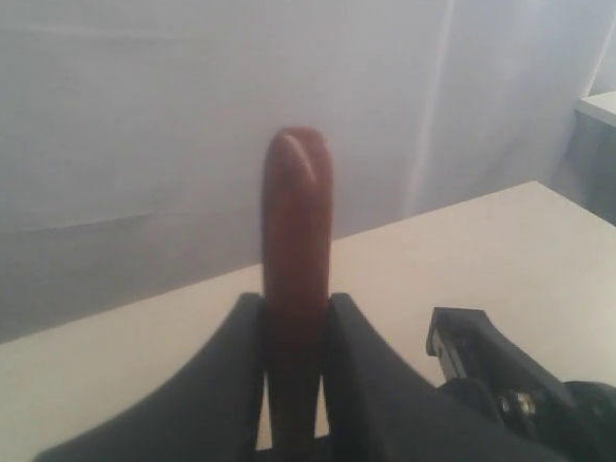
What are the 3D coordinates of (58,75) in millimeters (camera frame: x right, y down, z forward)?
(-308, -192, 631)

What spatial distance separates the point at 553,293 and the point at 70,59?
641 millimetres

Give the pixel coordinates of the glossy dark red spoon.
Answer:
(299, 215)

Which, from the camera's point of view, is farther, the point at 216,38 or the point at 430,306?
the point at 216,38

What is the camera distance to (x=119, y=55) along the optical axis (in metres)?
0.649

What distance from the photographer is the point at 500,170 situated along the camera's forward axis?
3.749 feet

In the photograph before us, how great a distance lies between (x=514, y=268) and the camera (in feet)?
2.129

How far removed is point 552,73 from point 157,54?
799mm

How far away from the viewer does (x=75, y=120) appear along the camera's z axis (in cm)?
67.4

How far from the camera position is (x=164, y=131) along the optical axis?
0.739 metres

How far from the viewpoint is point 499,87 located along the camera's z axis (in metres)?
0.990

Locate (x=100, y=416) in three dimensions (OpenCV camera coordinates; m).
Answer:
(-0.169, 0.150, 0.433)

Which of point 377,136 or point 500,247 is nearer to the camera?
point 500,247

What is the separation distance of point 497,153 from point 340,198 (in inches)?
15.40

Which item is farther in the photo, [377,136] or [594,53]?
[594,53]

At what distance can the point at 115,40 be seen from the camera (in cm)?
63.6

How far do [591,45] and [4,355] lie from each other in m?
1.171

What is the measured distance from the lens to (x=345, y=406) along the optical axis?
84mm
